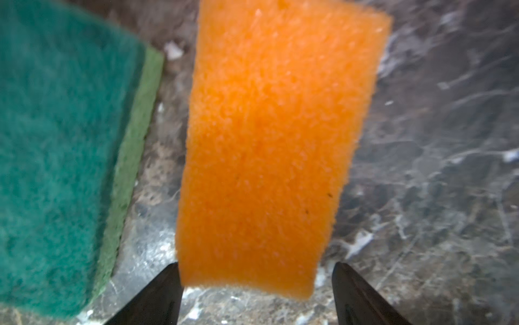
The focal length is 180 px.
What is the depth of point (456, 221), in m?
0.108
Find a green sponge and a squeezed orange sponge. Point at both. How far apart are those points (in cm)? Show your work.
Green sponge: at (80, 73), depth ≈ 6.3 cm
Squeezed orange sponge: at (289, 57), depth ≈ 8.0 cm
Difference in the image plane ≈ 7.7 cm
Depth difference = 8.0 - 6.3 = 1.7 cm
Distance = √(difference in the image plane² + depth difference²) = √(7.7² + 1.7²) = 7.9 cm
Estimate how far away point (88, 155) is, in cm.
6.8
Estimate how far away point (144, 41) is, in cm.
7.8
